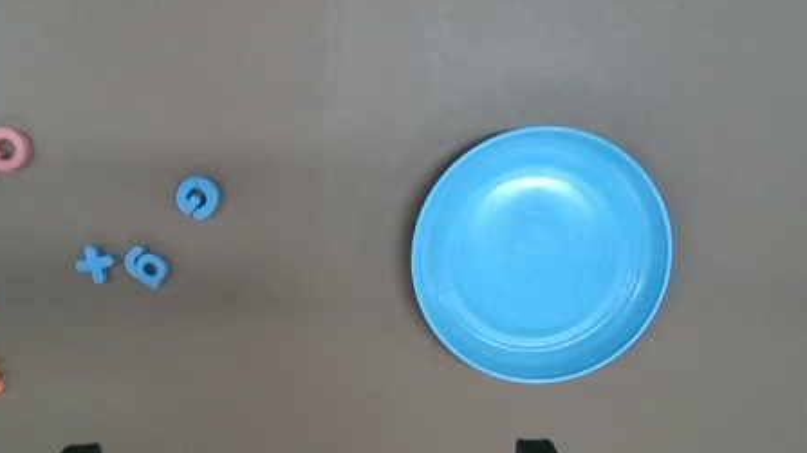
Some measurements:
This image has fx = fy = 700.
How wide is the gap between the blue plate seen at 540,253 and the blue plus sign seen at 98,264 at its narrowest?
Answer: about 23 cm
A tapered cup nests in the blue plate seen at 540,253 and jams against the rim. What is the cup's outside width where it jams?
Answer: about 19 cm
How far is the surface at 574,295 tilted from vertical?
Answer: about 89 degrees
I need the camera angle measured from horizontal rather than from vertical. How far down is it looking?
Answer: about 79 degrees
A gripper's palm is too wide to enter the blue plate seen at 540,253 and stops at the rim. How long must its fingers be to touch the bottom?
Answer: about 2 cm
